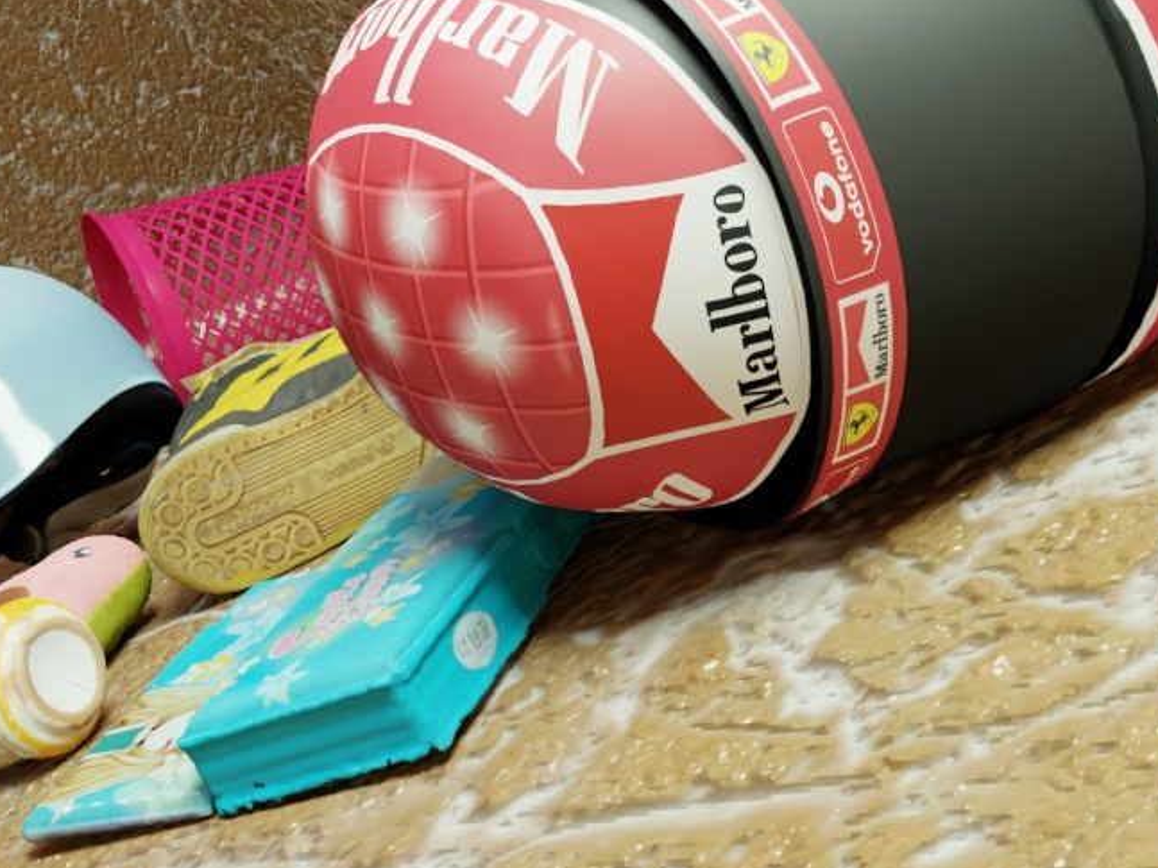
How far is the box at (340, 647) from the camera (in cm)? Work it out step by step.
Edges: (48, 839), (522, 498)
Physical size ~ 20.9 cm
Apparent size = sqrt((522 - 48)**2 + (839 - 498)**2) = 584 px
Focal length ~ 1640 px
Distance = focal length * physical size / apparent size = 1640 * 20.9 / 584 = 58.7 cm
